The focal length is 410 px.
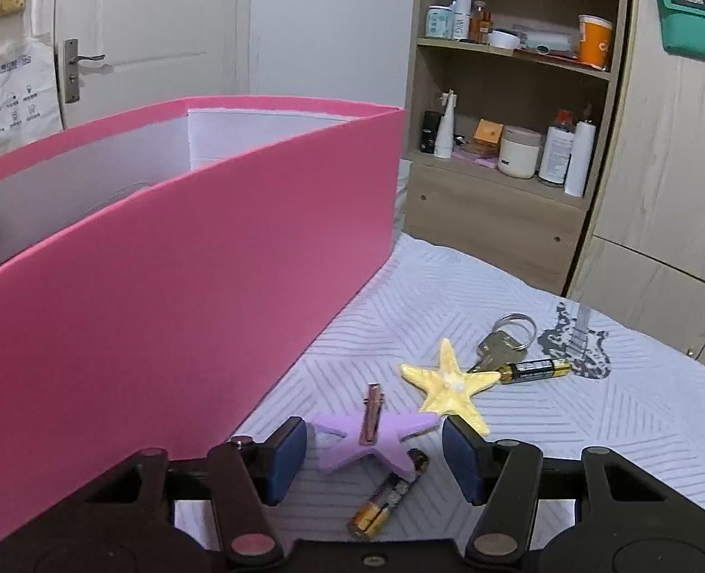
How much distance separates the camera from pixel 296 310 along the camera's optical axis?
0.612 ft

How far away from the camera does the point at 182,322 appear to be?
11.9 centimetres

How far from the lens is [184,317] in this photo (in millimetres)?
119

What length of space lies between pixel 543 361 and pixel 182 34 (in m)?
1.523

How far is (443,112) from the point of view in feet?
3.227

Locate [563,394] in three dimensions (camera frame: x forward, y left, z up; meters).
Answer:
(0.193, -0.113, -0.055)

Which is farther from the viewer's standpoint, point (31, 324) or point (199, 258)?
point (199, 258)

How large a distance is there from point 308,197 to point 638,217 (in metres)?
0.839

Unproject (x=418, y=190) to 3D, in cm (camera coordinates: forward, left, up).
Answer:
(103.8, -16.7, 25.1)

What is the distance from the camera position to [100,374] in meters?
0.092

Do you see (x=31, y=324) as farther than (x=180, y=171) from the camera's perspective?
No

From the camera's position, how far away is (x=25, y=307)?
0.068 meters

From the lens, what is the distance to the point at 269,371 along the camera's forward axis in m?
0.178

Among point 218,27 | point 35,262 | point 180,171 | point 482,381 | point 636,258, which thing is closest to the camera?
point 35,262

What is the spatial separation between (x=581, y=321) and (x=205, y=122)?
33.8 cm

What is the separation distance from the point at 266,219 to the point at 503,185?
2.862 ft

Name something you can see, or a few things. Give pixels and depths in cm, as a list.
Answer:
- purple star hair clip (365, 440): 15.4 cm
- white mat (624, 421): 17.5 cm

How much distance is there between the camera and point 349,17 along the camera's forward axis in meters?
1.217
